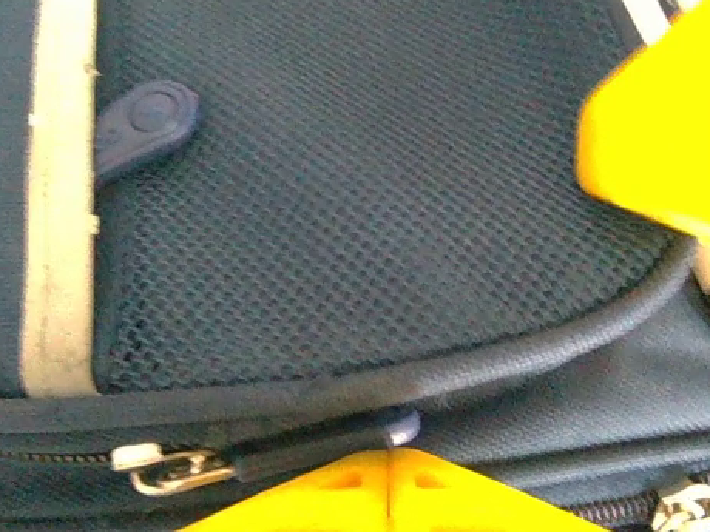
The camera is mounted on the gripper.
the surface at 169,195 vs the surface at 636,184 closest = the surface at 636,184
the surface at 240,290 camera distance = 95 millimetres
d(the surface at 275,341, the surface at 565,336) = 42 millimetres
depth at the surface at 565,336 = 86 millimetres
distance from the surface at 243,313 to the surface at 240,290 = 4 millimetres
